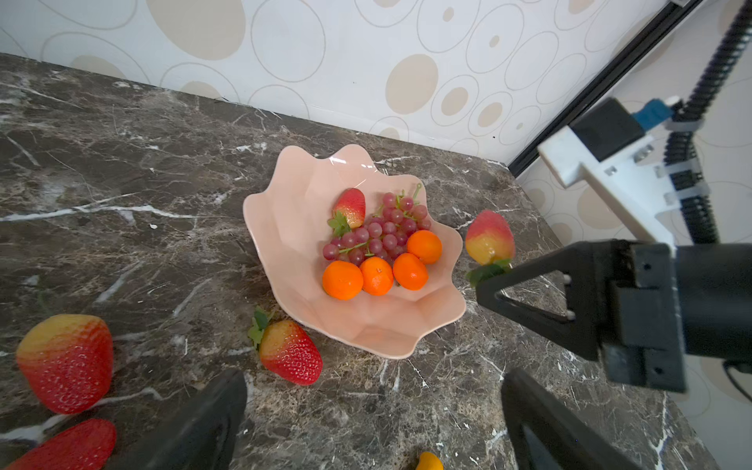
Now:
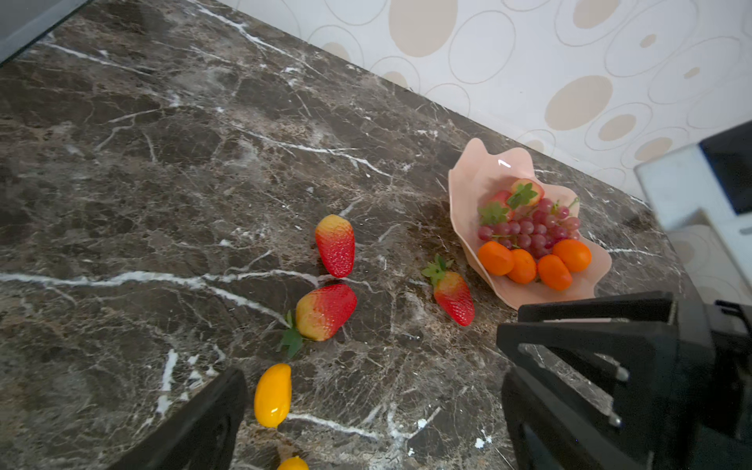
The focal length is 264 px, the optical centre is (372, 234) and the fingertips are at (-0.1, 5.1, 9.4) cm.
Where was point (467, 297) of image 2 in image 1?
[302, 347]
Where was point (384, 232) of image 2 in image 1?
[182, 300]
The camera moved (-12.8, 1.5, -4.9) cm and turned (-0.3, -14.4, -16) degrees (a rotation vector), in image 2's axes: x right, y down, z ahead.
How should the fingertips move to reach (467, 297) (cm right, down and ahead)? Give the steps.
Match in image 1: (302, 347)
Lens distortion: small
Without the rotation = (302, 347) rotated by (0.3, 14.4, 16) degrees = (343, 327)
Disparity in x = 343 − 467 = -124 px
Pixels from centre = 343 − 372 = -29 px
Depth = (focal length × move right − pixels from centre × move ahead) / disparity = (264 × (-12.8) − (-29) × (-4.9)) / (-124) = (-3379.2 − 142.1) / (-124) = -3521.3 / (-124) = 28.4 cm
Right of the camera ≈ 10.2 cm
Down from the camera ≈ 6.4 cm
Offset = (right, down, depth) − fingertips = (10.2, 6.4, 28.4) − (-0.1, 5.1, 9.4) = (10.3, 1.3, 19.0) cm
Between the fingers? no
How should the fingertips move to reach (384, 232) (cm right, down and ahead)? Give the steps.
Match in image 1: (182, 300)
Lens distortion: small
Without the rotation = (182, 300) rotated by (0.3, 14.4, 16) degrees = (260, 251)
Disparity in x = 260 − 384 = -124 px
Pixels from centre = 260 − 372 = -112 px
Depth = (focal length × move right − pixels from centre × move ahead) / disparity = (264 × (-12.8) − (-112) × (-4.9)) / (-124) = (-3379.2 − 548.8) / (-124) = -3928 / (-124) = 31.7 cm
Right of the camera = (x − centre x) × depth / focal length = (384 − 372) × 31.7 / 264 = 1.4 cm
Down from the camera = (y − centre y) × depth / focal length = (232 − 234) × 31.7 / 264 = -0.2 cm
Offset = (right, down, depth) − fingertips = (1.4, -0.2, 31.7) − (-0.1, 5.1, 9.4) = (1.5, -5.3, 22.3) cm
Between the fingers? no
